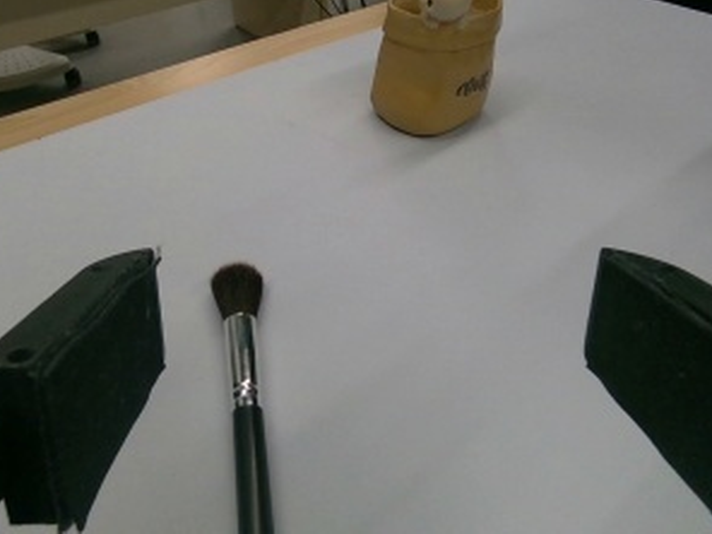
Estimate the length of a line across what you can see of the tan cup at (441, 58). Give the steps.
Physical span ≈ 7.2 cm
Opposite edges: (382, 47), (490, 68)
Span in pixels = √((490 − 382)² + (68 − 47)²) = 110 px
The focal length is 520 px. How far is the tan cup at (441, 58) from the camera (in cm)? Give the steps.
Depth = focal length × physical span ÷ span in pixels = 520 × 7.2 ÷ 110 = 34.0 cm
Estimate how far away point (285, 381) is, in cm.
22.1
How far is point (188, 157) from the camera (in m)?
0.35
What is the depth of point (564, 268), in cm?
26.6
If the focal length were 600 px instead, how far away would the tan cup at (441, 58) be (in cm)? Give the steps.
Depth = focal length × physical span ÷ span in pixels = 600 × 7.2 ÷ 110 = 39.3 cm
